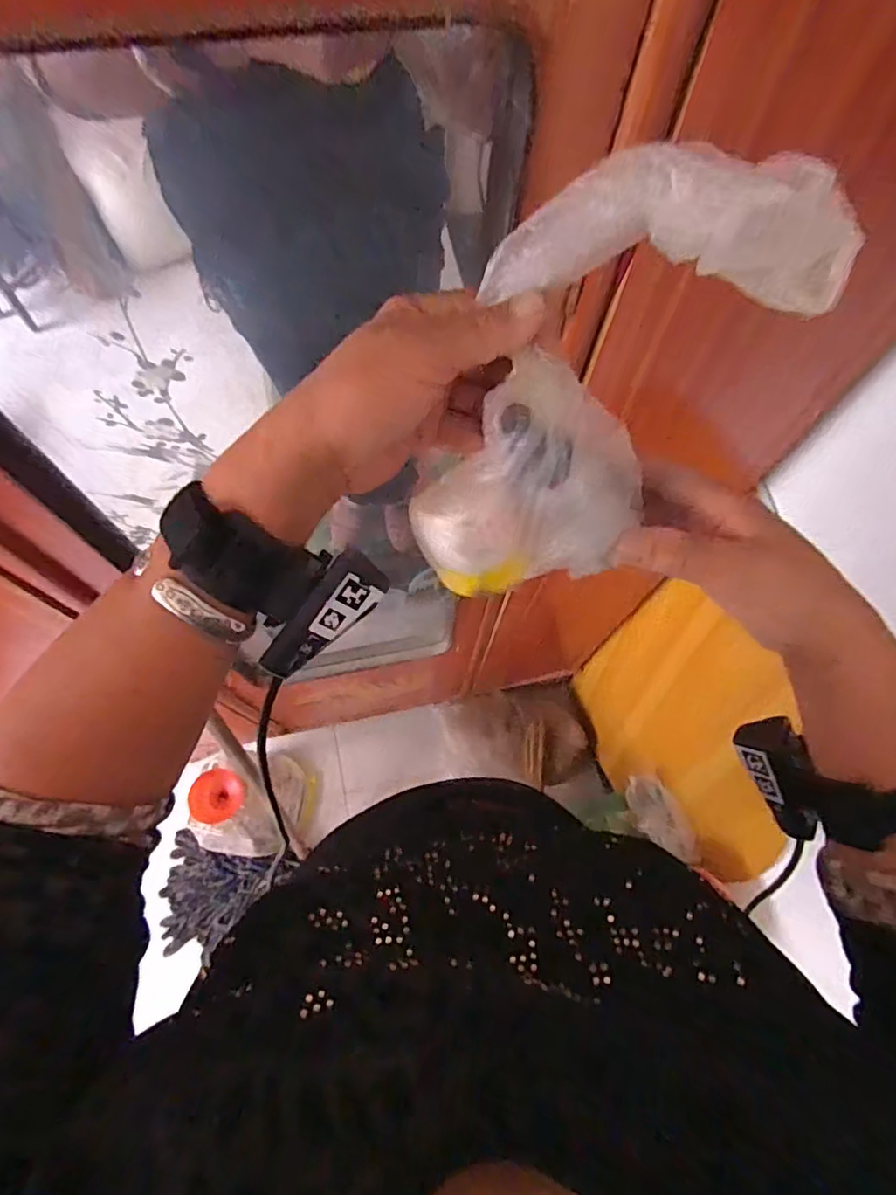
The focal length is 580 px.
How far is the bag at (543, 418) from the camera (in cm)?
26.2
